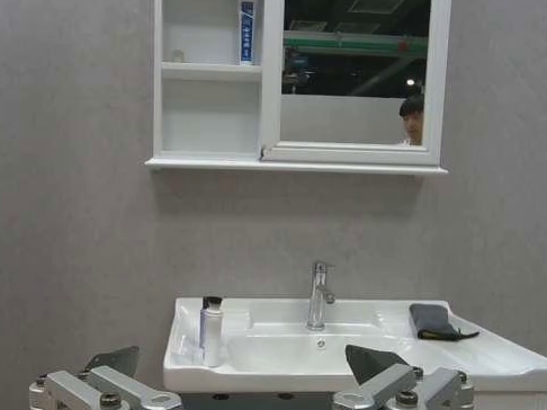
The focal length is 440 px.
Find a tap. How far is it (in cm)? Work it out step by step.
Pixel: (322, 296)
Edges: (318, 330), (326, 262)
Apparent size = √((326 - 318)² + (330 - 262)²) = 68 px
Real size ≈ 19.2 cm
Depth = focal length · real size / apparent size = 440 · 19.2 / 68 = 124.2 cm
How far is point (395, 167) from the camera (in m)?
1.14
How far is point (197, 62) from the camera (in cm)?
118.0
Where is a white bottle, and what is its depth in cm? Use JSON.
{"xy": [212, 314], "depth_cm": 90.6}
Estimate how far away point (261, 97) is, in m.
1.11
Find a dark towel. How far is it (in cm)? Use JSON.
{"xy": [432, 324], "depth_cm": 115.1}
